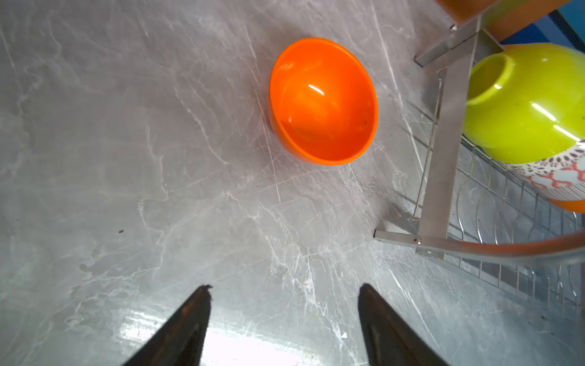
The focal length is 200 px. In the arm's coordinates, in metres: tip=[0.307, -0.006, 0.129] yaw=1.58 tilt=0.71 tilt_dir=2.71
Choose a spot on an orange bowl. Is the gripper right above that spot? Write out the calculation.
Orange bowl: at (324, 102)
Going straight down, the gripper lands at: (246, 252)
Gap right in the picture ≈ 0.073 m
Gap up in the picture ≈ 0.146 m
Picture right, in the arm's axes = (cos(yaw), sin(yaw)) = (cos(1.58), sin(1.58)) = (-0.009, 1.000)
Picture up, in the arm's axes = (-sin(yaw), cos(yaw)) = (-1.000, -0.009)
Move = gap right × picture right + gap up × picture up = 0.073 × (-0.009, 1.000) + 0.146 × (-1.000, -0.009) = (-0.147, 0.072) m
Target = tip + move = (0.307, -0.006) + (-0.147, 0.072) = (0.160, 0.066) m
Distance to move = √((-0.147)² + 0.072²) = 0.164 m
Lined up (within 0.02 m)? 0.164 ≥ 0.02, so no
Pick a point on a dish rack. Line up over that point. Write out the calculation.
Dish rack: at (515, 247)
Going straight down, the gripper lands at: (246, 252)
Gap right in the picture ≈ 0.159 m
Gap up in the picture ≈ 0.014 m
Picture right, in the arm's axes = (cos(yaw), sin(yaw)) = (cos(1.58), sin(1.58)) = (-0.009, 1.000)
Picture up, in the arm's axes = (-sin(yaw), cos(yaw)) = (-1.000, -0.009)
Move = gap right × picture right + gap up × picture up = 0.159 × (-0.009, 1.000) + 0.014 × (-1.000, -0.009) = (-0.015, 0.159) m
Target = tip + move = (0.307, -0.006) + (-0.015, 0.159) = (0.292, 0.153) m
Distance to move = √((-0.015)² + 0.159²) = 0.160 m
Already lined up (within 0.02 m)? 0.160 ≥ 0.02, so no
